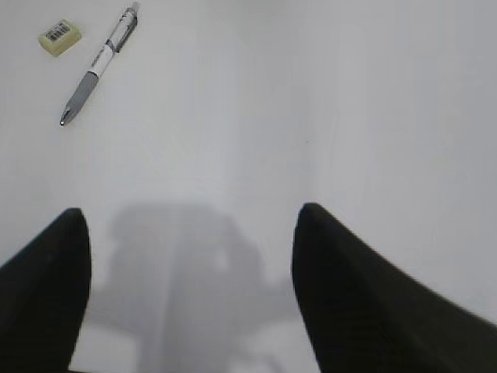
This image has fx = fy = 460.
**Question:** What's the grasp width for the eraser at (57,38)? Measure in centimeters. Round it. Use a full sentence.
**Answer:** To grasp the eraser at (57,38), the gripper must open about 2 cm.

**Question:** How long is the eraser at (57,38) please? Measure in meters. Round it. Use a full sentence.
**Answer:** Taking its longest dimension, the eraser at (57,38) measures about 0.04 m.

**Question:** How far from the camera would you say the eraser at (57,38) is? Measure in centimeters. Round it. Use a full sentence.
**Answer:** The distance between the lens and the eraser at (57,38) is 41 cm.

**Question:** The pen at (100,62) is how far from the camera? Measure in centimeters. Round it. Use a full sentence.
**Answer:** In camera coordinates, the pen at (100,62) has a depth of 40 cm.

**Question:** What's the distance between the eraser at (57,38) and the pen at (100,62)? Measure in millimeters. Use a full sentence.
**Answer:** In the real scene, the eraser at (57,38) and the pen at (100,62) are separated by 47 mm, point to point.

